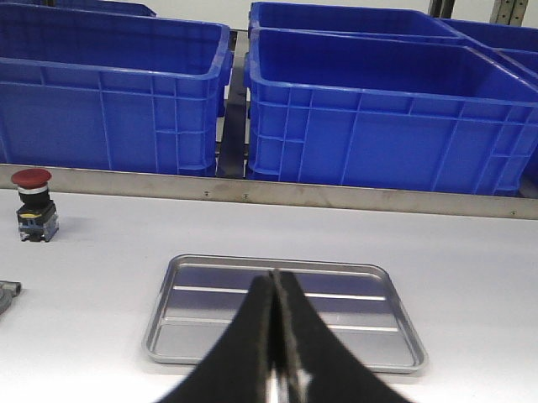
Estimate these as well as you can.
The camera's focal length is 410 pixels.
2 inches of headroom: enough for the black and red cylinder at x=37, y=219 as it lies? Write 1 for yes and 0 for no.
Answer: 0
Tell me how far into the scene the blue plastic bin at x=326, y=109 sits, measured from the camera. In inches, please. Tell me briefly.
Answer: Roughly 21.4 inches.
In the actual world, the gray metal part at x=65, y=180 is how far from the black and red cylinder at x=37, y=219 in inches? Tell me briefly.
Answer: roughly 5.5 inches
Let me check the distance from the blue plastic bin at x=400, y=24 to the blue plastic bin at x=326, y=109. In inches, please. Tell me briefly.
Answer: Roughly 27.3 inches.
